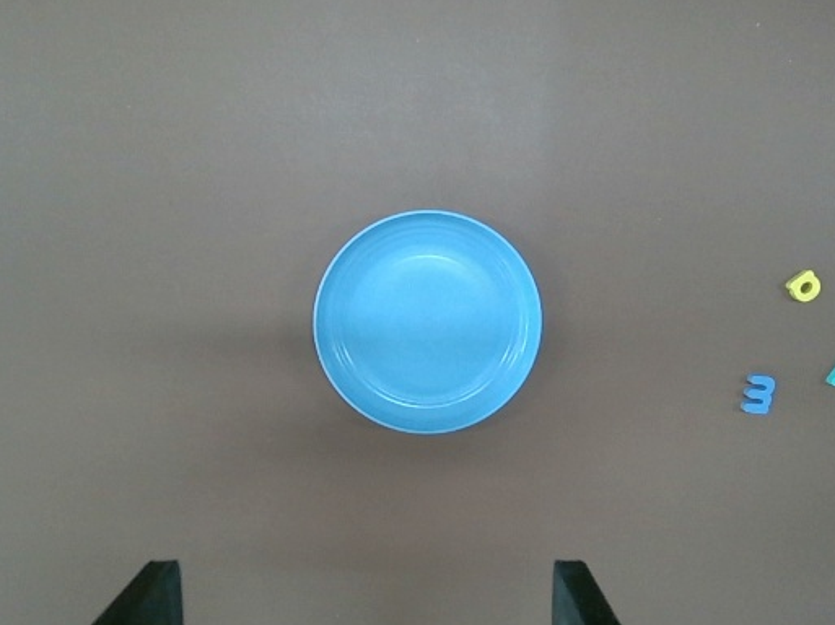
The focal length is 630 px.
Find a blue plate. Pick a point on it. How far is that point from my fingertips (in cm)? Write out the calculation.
Where the fingertips would meet: at (369, 574), depth ~ 16.4 cm
Blue plate: at (427, 311), depth ~ 56.0 cm
Ahead = object depth - fingertip depth = 56.0 - 16.4 = 39.6 cm
Right of the fingertips ~ 2.7 cm
Down from the fingertips ~ -8.4 cm
Total distance = sqrt(ahead**2 + right**2 + down**2) = sqrt(39.6**2 + 2.7**2 + (-8.4)**2) = 40.6 cm
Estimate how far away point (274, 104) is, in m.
0.527
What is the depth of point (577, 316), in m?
0.570
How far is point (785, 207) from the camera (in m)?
0.554
